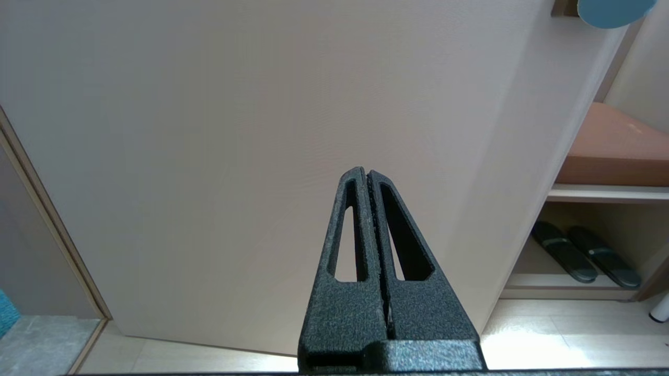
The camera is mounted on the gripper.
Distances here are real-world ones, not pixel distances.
I'm wondering how far pixel 32,104 is from pixel 591,110.
Answer:
Roughly 1.486m.
Depth to pixel 81,324, please.
Answer:
Roughly 0.949m.
If you measured straight from pixel 81,324 to pixel 519,199 with a ruler, what would you get?
Answer:
Roughly 1.159m.
Does pixel 591,110 or pixel 267,163 sit farther from the camera?
Answer:
Pixel 591,110.
Range to pixel 519,199?
Answer:
Roughly 0.604m.
